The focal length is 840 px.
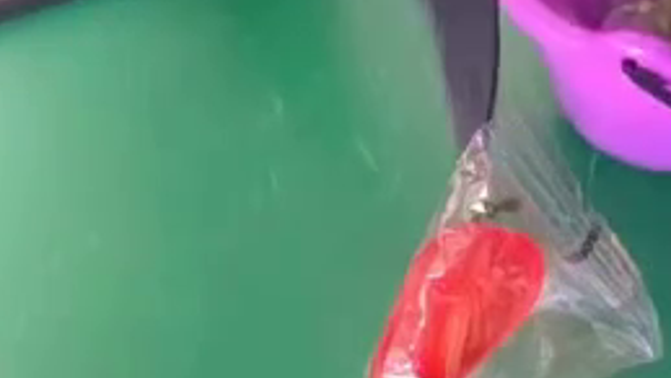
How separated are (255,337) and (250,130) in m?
0.12

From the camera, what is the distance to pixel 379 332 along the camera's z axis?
0.40 m

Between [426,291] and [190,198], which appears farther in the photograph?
[190,198]

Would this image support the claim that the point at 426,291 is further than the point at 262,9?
No

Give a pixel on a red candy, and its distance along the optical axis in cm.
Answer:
[444,324], 10.2 cm

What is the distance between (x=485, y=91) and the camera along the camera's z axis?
11.3 centimetres

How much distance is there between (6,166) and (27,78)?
6.1cm

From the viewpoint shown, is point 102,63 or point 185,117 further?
point 102,63

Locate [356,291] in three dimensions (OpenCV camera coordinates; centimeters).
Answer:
(1.0, 5.1, 41.0)

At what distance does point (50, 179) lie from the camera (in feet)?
1.61

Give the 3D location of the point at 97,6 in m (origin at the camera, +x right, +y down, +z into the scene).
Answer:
(-0.150, -0.113, 0.542)

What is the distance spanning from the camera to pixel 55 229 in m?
0.48

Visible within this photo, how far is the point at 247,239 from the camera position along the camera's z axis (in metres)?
0.44

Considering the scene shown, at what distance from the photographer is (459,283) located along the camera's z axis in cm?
10.4

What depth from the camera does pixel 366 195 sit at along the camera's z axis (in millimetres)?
431

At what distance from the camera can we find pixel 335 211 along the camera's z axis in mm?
432

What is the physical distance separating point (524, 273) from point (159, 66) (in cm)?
42.8

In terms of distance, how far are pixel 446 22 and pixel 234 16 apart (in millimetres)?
411
